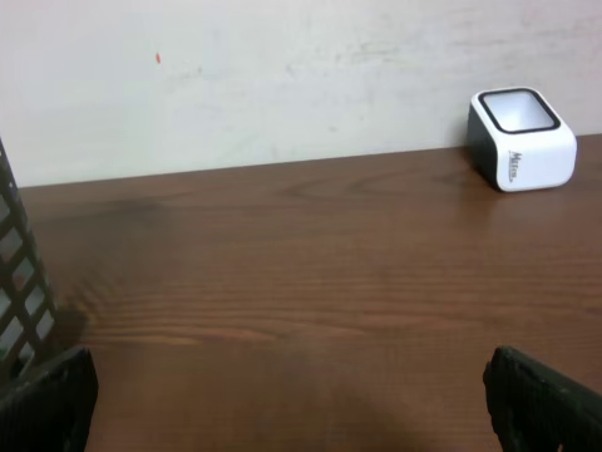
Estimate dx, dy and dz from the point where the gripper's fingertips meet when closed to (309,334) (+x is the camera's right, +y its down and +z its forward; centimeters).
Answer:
(1.1, 5.1, 22.5)

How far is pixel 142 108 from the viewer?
1.868 ft

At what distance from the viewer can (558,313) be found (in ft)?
1.033

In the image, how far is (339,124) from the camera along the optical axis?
58.4cm

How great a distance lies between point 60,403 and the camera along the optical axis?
80 millimetres

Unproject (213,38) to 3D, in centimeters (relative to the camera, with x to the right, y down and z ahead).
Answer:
(-11.3, -24.3, 52.3)

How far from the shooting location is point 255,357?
30.6 cm

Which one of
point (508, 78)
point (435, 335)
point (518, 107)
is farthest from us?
point (508, 78)

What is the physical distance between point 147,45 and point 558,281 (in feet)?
1.759

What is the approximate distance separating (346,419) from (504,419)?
186 millimetres

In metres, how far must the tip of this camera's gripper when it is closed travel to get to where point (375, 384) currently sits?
0.204

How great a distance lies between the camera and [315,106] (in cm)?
57.0

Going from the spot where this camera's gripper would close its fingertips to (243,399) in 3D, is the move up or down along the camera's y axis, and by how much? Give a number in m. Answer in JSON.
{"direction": "down", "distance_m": 0.084}

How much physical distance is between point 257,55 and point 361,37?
0.137 meters

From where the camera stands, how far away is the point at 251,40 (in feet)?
1.722

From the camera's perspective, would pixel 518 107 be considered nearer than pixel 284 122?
Yes

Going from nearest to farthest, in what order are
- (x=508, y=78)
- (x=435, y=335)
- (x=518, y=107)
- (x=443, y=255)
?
(x=435, y=335) → (x=443, y=255) → (x=518, y=107) → (x=508, y=78)

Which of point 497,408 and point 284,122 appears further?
point 284,122

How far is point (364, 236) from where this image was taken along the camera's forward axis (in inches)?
16.88

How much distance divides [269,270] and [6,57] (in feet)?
1.569

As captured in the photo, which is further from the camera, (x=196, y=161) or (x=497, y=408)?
(x=196, y=161)

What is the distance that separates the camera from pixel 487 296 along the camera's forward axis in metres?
0.338

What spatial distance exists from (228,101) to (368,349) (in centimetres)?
40.2

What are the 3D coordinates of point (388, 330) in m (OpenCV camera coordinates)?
(0.067, 0.081, 0.316)

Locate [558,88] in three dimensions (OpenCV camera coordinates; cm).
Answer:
(34.7, -18.5, 55.7)

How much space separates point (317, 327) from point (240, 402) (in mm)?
85

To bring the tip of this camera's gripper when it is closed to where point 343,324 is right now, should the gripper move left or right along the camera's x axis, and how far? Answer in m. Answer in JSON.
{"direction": "right", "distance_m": 0.038}
